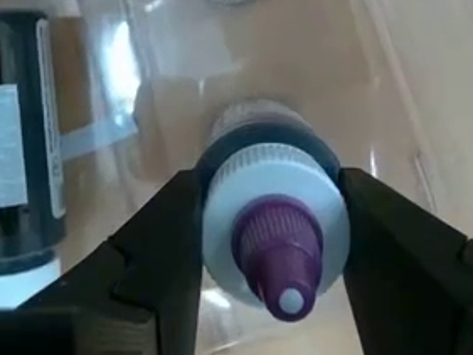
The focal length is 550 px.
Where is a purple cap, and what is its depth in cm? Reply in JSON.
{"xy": [275, 234], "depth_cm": 8.6}
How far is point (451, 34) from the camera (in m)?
0.19
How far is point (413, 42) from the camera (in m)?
0.19
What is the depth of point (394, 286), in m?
0.08
